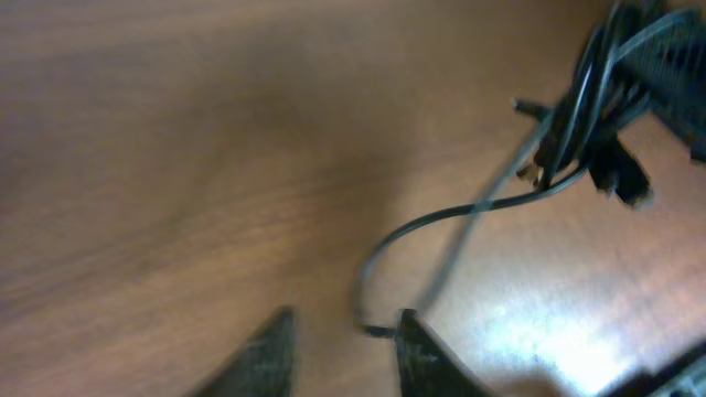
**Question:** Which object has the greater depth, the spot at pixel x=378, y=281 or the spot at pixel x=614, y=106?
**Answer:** spot at pixel x=378, y=281

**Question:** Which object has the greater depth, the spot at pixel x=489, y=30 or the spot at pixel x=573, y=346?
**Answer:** spot at pixel x=489, y=30

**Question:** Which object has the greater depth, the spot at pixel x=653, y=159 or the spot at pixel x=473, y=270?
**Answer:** spot at pixel x=653, y=159

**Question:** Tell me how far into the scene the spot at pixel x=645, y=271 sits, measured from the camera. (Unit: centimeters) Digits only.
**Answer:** 46.9

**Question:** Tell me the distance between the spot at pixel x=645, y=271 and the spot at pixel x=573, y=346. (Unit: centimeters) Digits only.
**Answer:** 16.1

